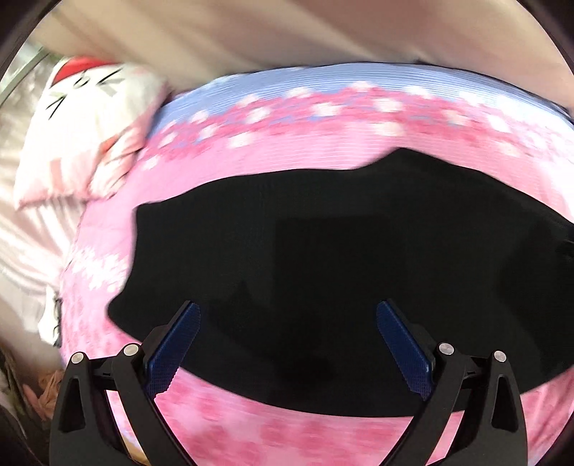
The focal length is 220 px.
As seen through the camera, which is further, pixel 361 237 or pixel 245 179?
pixel 245 179

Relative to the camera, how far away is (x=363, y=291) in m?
0.170

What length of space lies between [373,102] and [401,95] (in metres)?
0.054

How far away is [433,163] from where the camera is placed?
0.174 m

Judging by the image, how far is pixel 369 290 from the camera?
0.553 ft

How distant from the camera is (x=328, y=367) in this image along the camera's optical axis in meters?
0.156

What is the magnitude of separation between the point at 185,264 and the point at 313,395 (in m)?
0.184

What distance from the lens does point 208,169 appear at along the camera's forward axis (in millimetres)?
289

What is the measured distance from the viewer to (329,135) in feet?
0.836

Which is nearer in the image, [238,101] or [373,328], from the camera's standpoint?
[373,328]

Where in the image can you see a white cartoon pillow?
(90,125)

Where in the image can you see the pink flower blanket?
[287,441]

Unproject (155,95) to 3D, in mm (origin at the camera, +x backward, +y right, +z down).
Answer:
(-367, -312, -340)

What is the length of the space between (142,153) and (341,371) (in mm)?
523

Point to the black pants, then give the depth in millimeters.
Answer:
(340, 268), 181 millimeters

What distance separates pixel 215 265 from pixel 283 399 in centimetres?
14.4

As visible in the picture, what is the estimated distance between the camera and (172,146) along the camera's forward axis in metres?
0.348

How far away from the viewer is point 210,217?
235 millimetres

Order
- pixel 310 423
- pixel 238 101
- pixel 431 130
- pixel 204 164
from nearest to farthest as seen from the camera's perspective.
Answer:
pixel 310 423 < pixel 431 130 < pixel 204 164 < pixel 238 101

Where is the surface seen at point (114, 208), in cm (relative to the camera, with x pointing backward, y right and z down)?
(-33.8, -34.6, -6.3)
